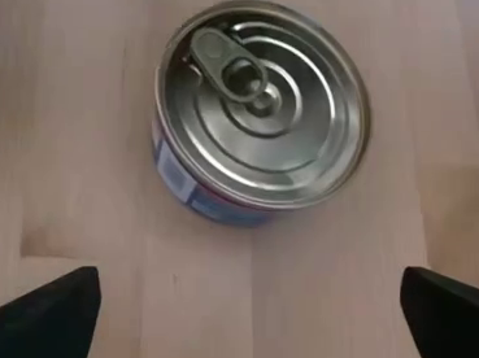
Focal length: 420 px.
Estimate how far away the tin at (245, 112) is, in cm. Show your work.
True size ≈ 8.3 cm
Opposite edges: (156, 107), (369, 120)
Size in pixels = √((369 − 156)² + (120 − 107)²) = 213 px
Distance from the camera = focal length × true size / size in pixels = 420 × 8.3 / 213 = 16.4 cm
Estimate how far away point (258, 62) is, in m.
0.160
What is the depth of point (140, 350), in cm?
16.7
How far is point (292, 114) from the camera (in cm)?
16.2
